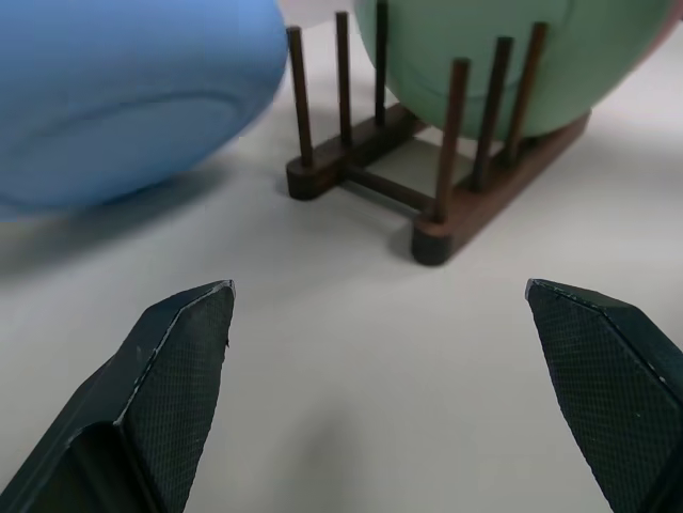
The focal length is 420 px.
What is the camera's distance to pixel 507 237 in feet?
0.736

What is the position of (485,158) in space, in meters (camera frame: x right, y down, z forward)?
(0.076, -0.052, 0.221)

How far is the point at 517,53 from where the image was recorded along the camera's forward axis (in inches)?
8.68

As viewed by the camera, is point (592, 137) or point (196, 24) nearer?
point (196, 24)

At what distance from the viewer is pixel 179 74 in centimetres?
16.5

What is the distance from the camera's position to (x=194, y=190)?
0.274m

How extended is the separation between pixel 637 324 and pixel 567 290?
0.018m

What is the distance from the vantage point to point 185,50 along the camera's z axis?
16.0cm

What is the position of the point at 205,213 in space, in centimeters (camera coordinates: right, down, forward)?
(-8.2, -2.7, 25.2)

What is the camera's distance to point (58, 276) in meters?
0.210

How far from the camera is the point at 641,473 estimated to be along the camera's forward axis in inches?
2.49

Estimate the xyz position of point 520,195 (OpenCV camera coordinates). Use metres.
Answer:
(0.109, -0.038, 0.256)

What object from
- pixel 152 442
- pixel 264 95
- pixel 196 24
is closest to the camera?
pixel 152 442

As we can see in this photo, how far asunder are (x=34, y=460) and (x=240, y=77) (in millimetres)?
172

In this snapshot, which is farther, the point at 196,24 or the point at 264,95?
the point at 264,95

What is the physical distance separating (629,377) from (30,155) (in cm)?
20.5

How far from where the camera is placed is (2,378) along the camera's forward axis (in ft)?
0.536

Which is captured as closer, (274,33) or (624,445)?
(624,445)

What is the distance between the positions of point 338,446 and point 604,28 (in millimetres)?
218

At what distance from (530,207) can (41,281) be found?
26.7cm

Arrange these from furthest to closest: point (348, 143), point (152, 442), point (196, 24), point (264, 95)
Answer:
1. point (348, 143)
2. point (264, 95)
3. point (196, 24)
4. point (152, 442)

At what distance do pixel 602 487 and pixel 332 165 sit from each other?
0.226 metres

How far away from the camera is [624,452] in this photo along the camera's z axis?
6.7cm
